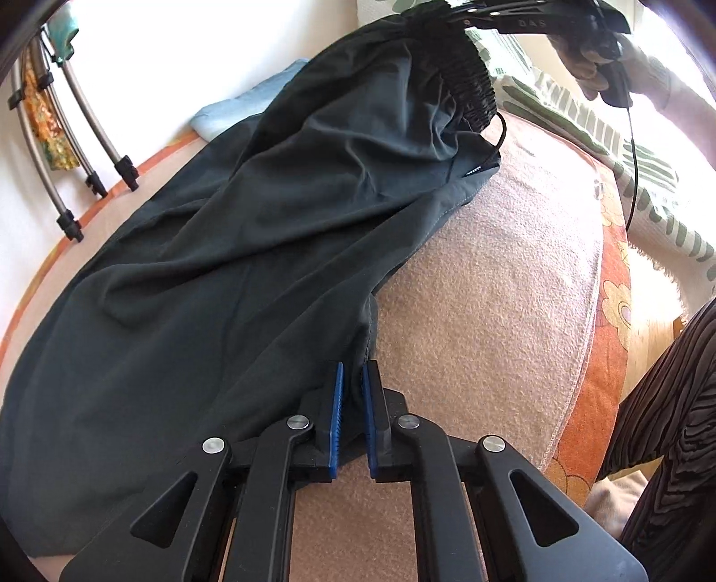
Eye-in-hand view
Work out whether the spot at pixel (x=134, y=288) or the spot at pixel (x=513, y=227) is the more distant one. The spot at pixel (x=513, y=227)
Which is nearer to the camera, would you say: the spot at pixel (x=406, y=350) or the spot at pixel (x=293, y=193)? The spot at pixel (x=406, y=350)
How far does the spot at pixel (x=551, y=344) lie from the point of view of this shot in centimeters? 13.3cm
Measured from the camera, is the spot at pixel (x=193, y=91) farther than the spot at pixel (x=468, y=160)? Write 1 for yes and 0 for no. 1
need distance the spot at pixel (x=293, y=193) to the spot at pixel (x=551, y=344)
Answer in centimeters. 18.6cm
